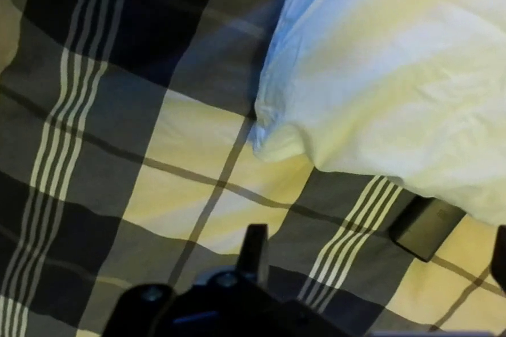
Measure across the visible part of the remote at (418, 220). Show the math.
Physical size ≈ 5.6 cm
Edges: (402, 209), (445, 239)
Apparent size = √((445 - 402)² + (239 - 209)²) = 52 px
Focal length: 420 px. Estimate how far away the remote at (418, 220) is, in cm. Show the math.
Depth = focal length × physical size / apparent size = 420 × 5.6 / 52 = 45.2 cm
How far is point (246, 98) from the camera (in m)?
0.384
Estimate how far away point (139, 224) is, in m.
0.440
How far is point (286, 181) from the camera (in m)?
0.423
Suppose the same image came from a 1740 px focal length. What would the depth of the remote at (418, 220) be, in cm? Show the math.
Depth = focal length × physical size / apparent size = 1740 × 5.6 / 52 = 187.4 cm
